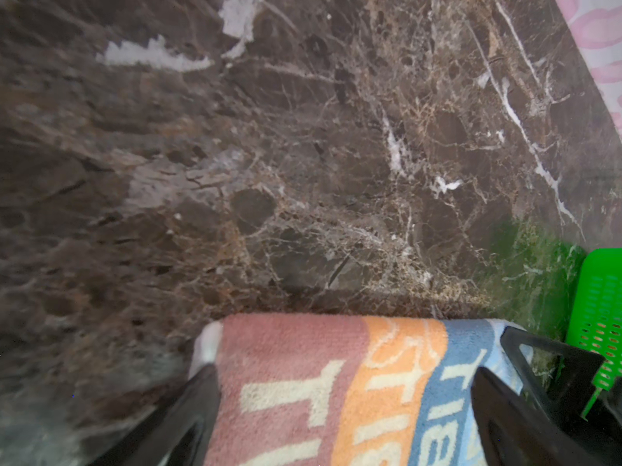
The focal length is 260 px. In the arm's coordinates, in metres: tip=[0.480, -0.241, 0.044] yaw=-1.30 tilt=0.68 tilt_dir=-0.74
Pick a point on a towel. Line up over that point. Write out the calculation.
Towel: at (302, 383)
Where the gripper would land: (312, 355)
Offset right in the picture ≈ -0.004 m
Offset up in the picture ≈ -0.011 m
Picture right, in the arm's axes = (cos(yaw), sin(yaw)) = (cos(-1.30), sin(-1.30)) = (0.267, -0.964)
Picture up, in the arm's axes = (-sin(yaw), cos(yaw)) = (0.964, 0.267)
Move = offset right × picture right + offset up × picture up = -0.004 × (0.267, -0.964) + (-0.011) × (0.964, 0.267) = (-0.012, 0.001) m
Goal = tip + move = (0.480, -0.241) + (-0.012, 0.001) = (0.468, -0.240) m
Length of the move = √((-0.012)² + 0.001²) = 0.012 m
Lined up already (within 0.02 m)? 0.012 < 0.02, so yes
